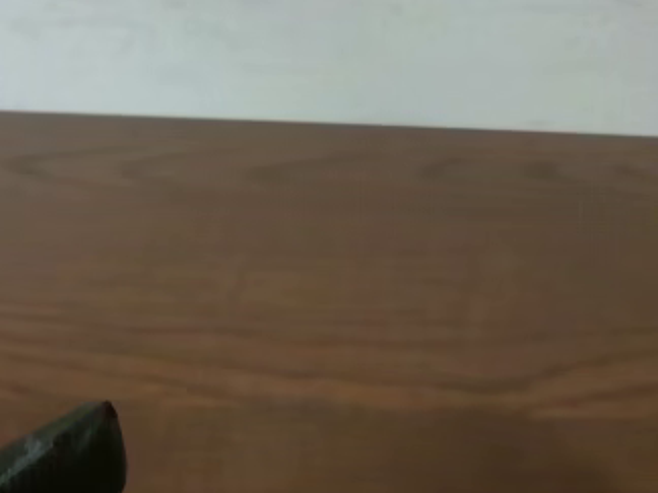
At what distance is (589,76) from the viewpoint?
547 mm

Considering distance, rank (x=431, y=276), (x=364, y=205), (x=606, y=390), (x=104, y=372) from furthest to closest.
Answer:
(x=364, y=205), (x=431, y=276), (x=104, y=372), (x=606, y=390)

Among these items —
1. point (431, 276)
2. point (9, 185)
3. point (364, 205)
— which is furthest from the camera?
point (9, 185)

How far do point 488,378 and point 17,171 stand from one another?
0.410m

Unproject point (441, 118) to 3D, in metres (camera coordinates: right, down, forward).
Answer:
(0.104, -0.117, 0.592)

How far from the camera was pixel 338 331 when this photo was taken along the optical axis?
376 millimetres

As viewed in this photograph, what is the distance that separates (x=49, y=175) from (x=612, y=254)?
0.426m

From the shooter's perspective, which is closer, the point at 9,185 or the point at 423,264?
the point at 423,264

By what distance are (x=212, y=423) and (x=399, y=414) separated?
8.8cm

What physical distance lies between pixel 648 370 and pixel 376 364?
0.476 ft

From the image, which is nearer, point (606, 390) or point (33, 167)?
point (606, 390)

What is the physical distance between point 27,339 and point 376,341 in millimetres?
187

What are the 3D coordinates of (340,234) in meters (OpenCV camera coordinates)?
(0.010, -0.009, 0.458)

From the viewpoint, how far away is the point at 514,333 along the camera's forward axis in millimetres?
364

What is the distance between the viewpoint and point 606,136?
574 mm

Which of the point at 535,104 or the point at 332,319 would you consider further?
the point at 535,104

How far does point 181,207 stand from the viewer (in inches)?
19.56

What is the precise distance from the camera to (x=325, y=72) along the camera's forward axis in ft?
1.918

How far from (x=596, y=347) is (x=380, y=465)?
0.458 feet

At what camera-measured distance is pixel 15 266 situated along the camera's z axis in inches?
17.51

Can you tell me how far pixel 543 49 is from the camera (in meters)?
0.541

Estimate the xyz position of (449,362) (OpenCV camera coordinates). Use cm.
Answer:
(6.5, 6.2, 34.9)

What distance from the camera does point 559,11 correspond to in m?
0.520
